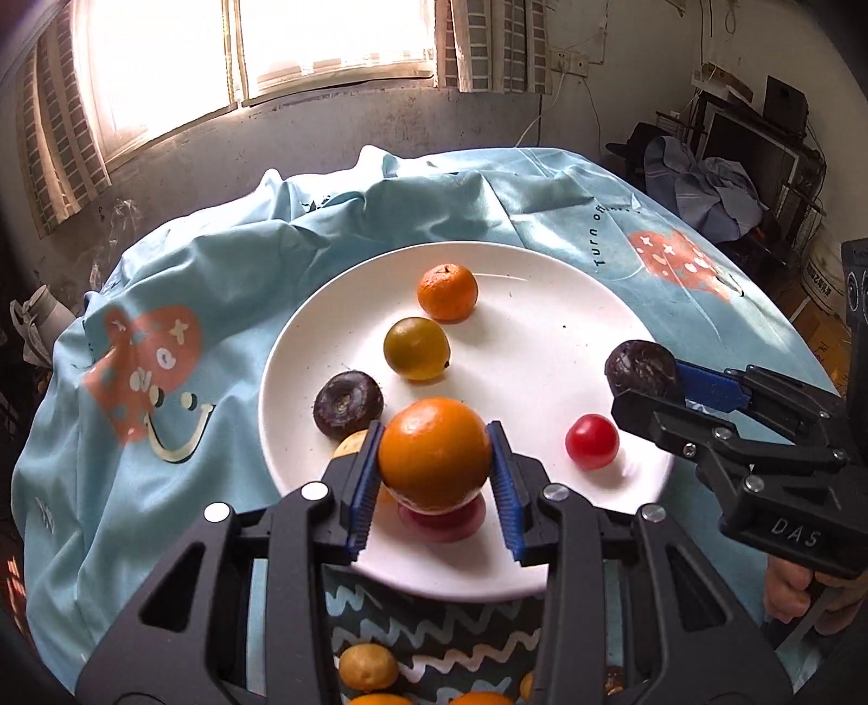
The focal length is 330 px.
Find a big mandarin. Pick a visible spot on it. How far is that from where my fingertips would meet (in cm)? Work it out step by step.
Where the fingertips would meet: pixel (433, 431), depth ≈ 13.1 cm
Big mandarin: pixel (435, 449), depth ≈ 9.2 cm
Ahead = object depth − fingertip depth = 9.2 − 13.1 = -3.9 cm
Right of the fingertips ≈ 0.1 cm
Down from the fingertips ≈ -0.5 cm
Straight-line distance = √(ahead² + right² + down²) = √((-3.9)² + 0.1² + (-0.5)²) = 3.9 cm
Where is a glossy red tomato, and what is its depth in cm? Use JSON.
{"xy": [592, 439], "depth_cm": 15.6}
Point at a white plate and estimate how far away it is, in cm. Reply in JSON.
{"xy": [541, 334], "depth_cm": 24.1}
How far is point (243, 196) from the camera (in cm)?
80.7
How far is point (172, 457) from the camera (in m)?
0.174
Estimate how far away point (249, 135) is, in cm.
68.8
